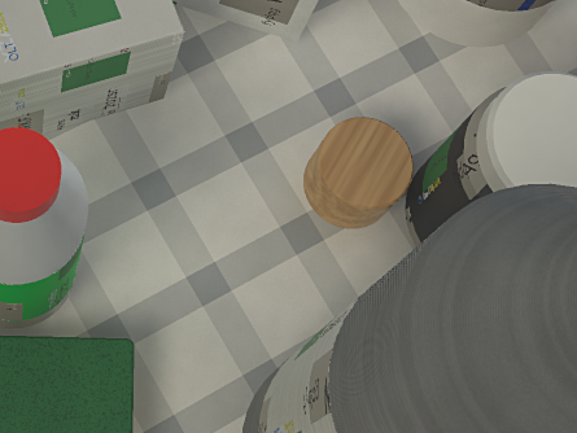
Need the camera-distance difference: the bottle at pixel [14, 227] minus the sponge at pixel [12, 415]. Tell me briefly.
Just about -66 millimeters.

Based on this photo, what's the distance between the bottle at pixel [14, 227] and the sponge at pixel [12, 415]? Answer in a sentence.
It comes to 101 millimeters.

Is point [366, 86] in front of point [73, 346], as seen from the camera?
No.

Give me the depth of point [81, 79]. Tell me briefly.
512 millimeters from the camera.

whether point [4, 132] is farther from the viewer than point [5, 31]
No.

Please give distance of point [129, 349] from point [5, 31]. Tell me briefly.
About 138 millimeters apart.

